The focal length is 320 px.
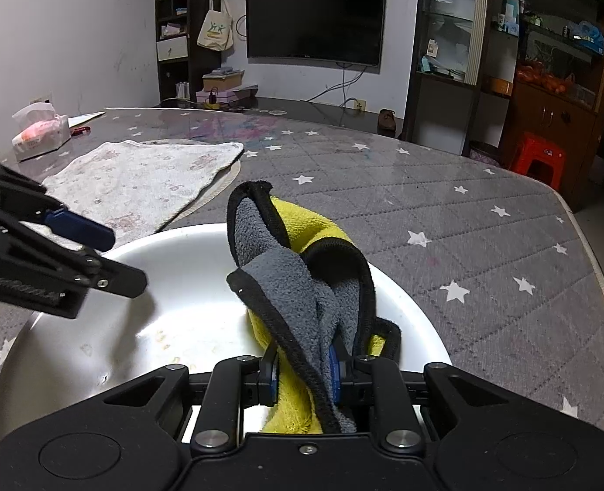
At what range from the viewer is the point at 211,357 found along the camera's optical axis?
6.85 inches

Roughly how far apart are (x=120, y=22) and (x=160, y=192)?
2.492 m

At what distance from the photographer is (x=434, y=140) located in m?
2.028

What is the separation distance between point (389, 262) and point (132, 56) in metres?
2.712

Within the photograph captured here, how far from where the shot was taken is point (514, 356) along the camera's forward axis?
0.585 ft

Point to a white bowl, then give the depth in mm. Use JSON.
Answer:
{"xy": [177, 279], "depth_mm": 205}

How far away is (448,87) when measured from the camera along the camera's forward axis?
177.6 centimetres

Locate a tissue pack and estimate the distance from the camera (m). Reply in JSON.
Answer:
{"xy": [40, 135], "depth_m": 0.482}

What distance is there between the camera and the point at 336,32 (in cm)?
192.6

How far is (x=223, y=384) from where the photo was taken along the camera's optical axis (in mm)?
75

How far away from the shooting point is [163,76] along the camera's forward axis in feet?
7.704

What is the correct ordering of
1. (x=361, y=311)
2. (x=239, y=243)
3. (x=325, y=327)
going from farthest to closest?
1. (x=239, y=243)
2. (x=361, y=311)
3. (x=325, y=327)

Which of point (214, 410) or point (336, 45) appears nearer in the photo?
point (214, 410)

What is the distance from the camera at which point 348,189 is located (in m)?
0.354

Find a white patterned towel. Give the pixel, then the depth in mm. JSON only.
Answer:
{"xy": [142, 179], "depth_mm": 377}

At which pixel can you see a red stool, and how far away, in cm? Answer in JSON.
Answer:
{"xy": [535, 153], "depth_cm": 150.8}

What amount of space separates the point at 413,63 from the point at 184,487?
76.64 inches

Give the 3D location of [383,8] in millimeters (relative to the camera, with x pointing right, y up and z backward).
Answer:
(532, 1590, -1708)

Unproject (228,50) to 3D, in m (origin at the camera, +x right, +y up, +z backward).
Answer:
(-0.618, 1.637, -2.339)

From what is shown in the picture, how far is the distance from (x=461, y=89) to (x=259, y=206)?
2.133 meters

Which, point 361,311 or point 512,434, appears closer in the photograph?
point 512,434
